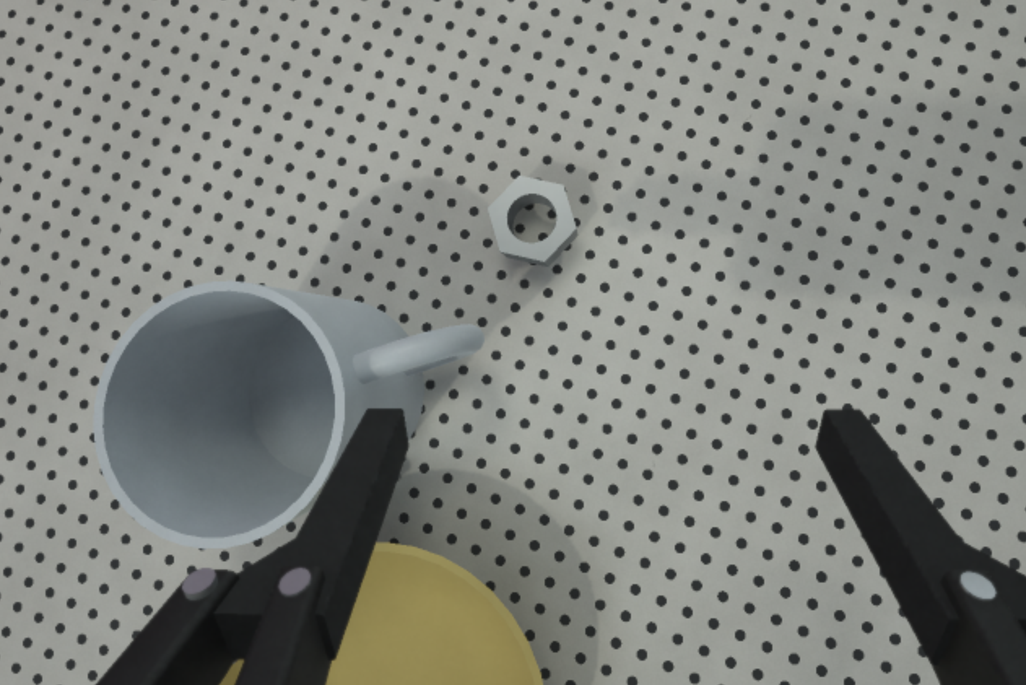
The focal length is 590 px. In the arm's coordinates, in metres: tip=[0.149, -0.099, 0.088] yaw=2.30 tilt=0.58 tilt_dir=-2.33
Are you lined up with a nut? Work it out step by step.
Nut: at (516, 204)
Going straight down, the gripper lands at: (606, 390)
Gap right in the picture ≈ -0.036 m
Gap up in the picture ≈ 0.077 m
Picture right, in the arm's axes = (cos(yaw), sin(yaw)) = (cos(2.30), sin(2.30)) = (-0.666, 0.746)
Picture up, in the arm's axes = (-sin(yaw), cos(yaw)) = (-0.746, -0.666)
Move = gap right * picture right + gap up * picture up = -0.036 * (-0.666, 0.746) + 0.077 * (-0.746, -0.666) = (-0.033, -0.078) m
Target = tip + move = (0.149, -0.099) + (-0.033, -0.078) = (0.116, -0.177) m
Distance to move = sqrt((-0.033)^2 + (-0.078)^2) = 0.085 m
Lined up (within 0.02 m)? 0.085 >= 0.02, so no
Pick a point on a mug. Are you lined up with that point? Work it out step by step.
Mug: at (249, 404)
Going straight down, the gripper lands at: (606, 390)
Gap right in the picture ≈ -0.150 m
Gap up in the picture ≈ -0.006 m
Picture right, in the arm's axes = (cos(yaw), sin(yaw)) = (cos(2.30), sin(2.30)) = (-0.666, 0.746)
Picture up, in the arm's axes = (-sin(yaw), cos(yaw)) = (-0.746, -0.666)
Move = gap right * picture right + gap up * picture up = -0.150 * (-0.666, 0.746) + (-0.006) * (-0.746, -0.666) = (0.104, -0.108) m
Target = tip + move = (0.149, -0.099) + (0.104, -0.108) = (0.253, -0.207) m
Distance to move = sqrt(0.104^2 + (-0.108)^2) = 0.150 m
Lined up (within 0.02 m)? 0.150 >= 0.02, so no
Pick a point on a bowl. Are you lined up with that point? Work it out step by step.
Bowl: at (425, 643)
Going straight down, the gripper lands at: (606, 390)
Gap right in the picture ≈ -0.072 m
Gap up in the picture ≈ -0.098 m
Picture right, in the arm's axes = (cos(yaw), sin(yaw)) = (cos(2.30), sin(2.30)) = (-0.666, 0.746)
Picture up, in the arm's axes = (-sin(yaw), cos(yaw)) = (-0.746, -0.666)
Move = gap right * picture right + gap up * picture up = -0.072 * (-0.666, 0.746) + (-0.098) * (-0.746, -0.666) = (0.121, 0.012) m
Target = tip + move = (0.149, -0.099) + (0.121, 0.012) = (0.270, -0.087) m
Distance to move = sqrt(0.121^2 + 0.012^2) = 0.122 m
Lined up (within 0.02 m)? 0.122 >= 0.02, so no
